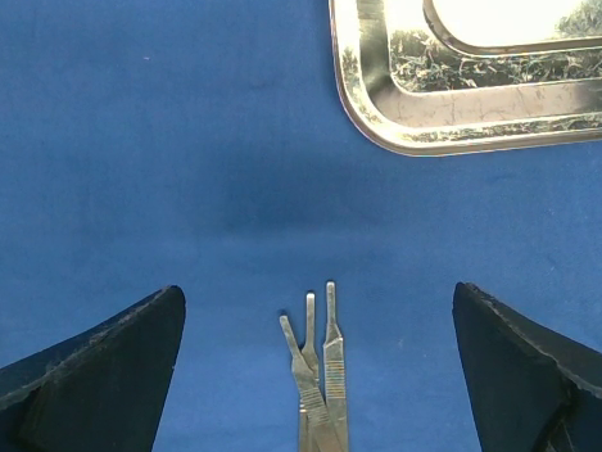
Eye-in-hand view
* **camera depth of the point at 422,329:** 0.229 m
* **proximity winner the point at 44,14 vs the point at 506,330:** the point at 506,330
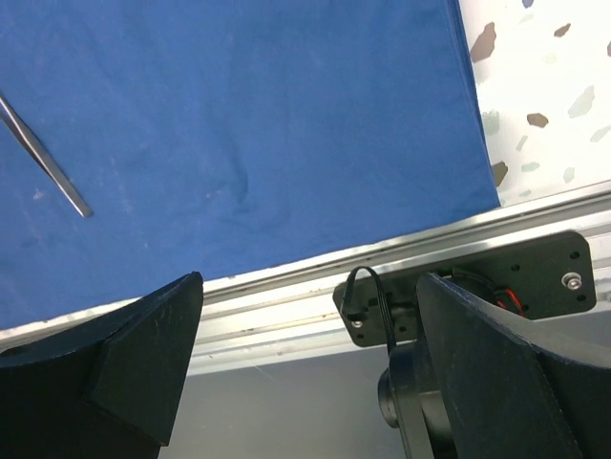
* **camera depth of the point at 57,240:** 0.380 m
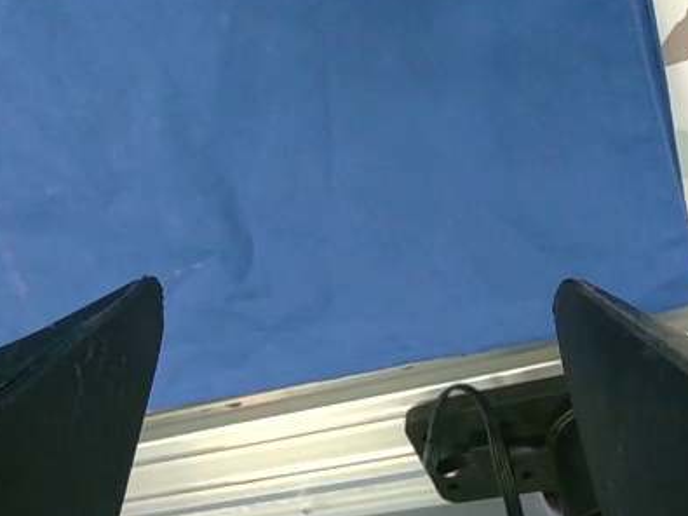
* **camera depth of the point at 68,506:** 0.106 m
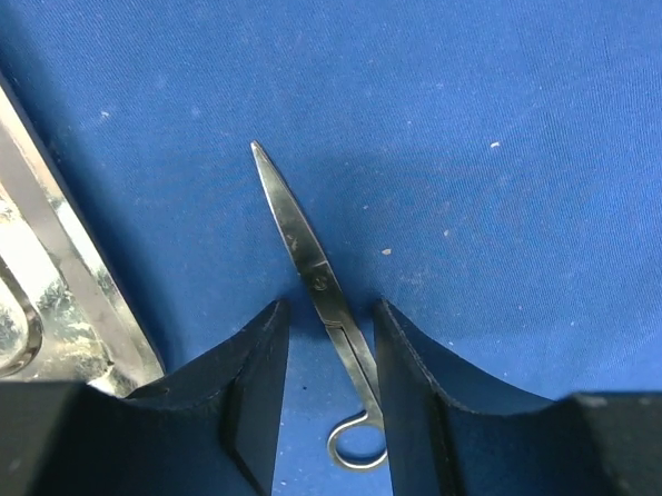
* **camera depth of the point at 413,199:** 0.133 m
